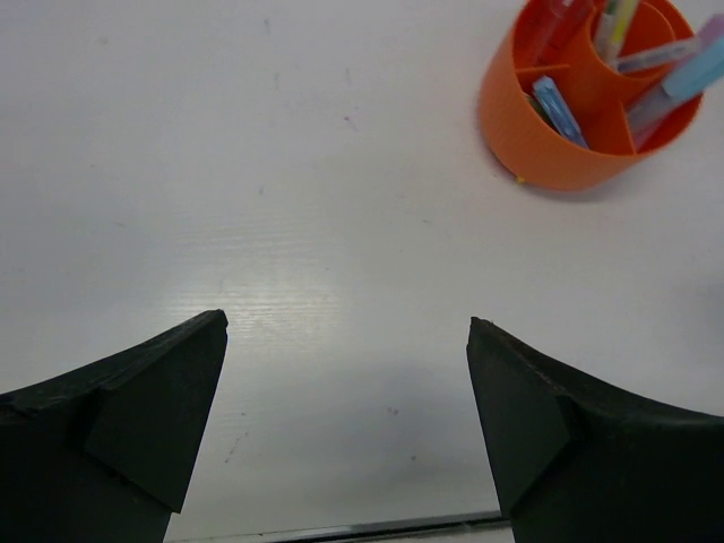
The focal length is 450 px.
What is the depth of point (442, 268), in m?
0.378
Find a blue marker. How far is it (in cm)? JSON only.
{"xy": [546, 93], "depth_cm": 31.0}
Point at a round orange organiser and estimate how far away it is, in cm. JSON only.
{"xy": [528, 147], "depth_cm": 33.6}
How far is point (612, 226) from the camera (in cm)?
39.9
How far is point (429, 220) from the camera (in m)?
0.384
